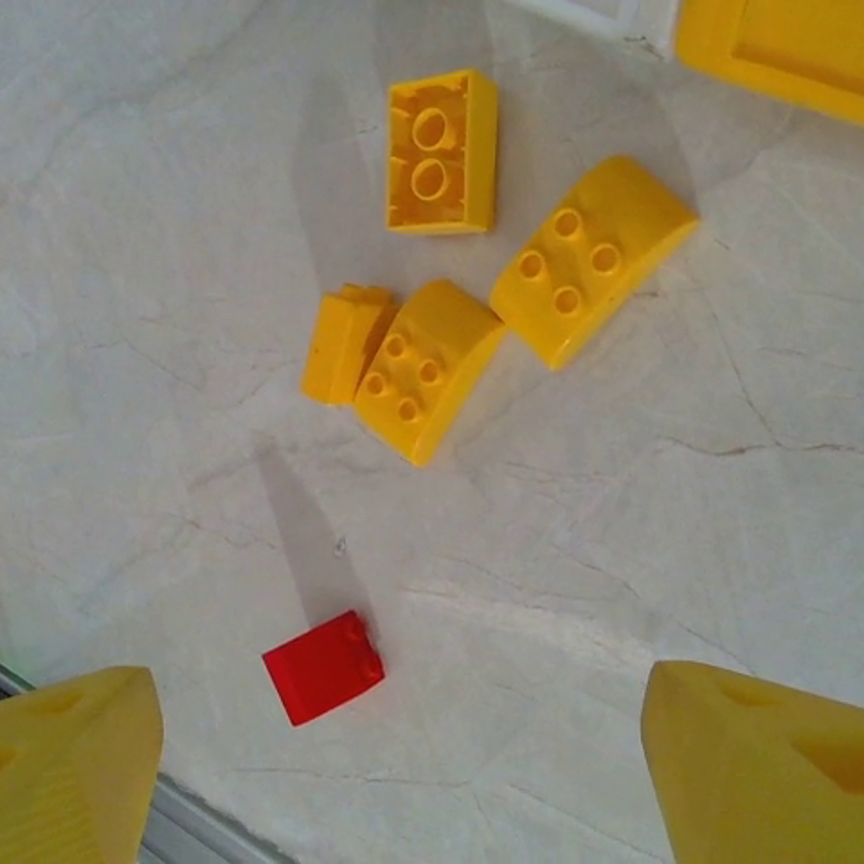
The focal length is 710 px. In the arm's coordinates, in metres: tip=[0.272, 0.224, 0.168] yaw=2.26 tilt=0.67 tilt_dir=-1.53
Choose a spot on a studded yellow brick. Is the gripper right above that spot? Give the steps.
Studded yellow brick: pixel (618, 224)
Going straight down, the gripper lands at: (661, 508)
Gap right in the image ≈ -0.009 m
Gap up in the image ≈ 0.087 m
Image right, in the arm's axes = (cos(yaw), sin(yaw)) = (cos(2.26), sin(2.26)) = (-0.636, 0.772)
Image up, in the arm's axes = (-sin(yaw), cos(yaw)) = (-0.772, -0.636)
Move = gap right × image right + gap up × image up = -0.009 × (-0.636, 0.772) + 0.087 × (-0.772, -0.636) = (-0.061, -0.062) m
Target = tip + move = (0.272, 0.224) + (-0.061, -0.062) = (0.211, 0.162) m
Distance to move = √((-0.061)² + (-0.062)²) = 0.087 m
Lined up (within 0.02 m)? 0.087 ≥ 0.02, so no
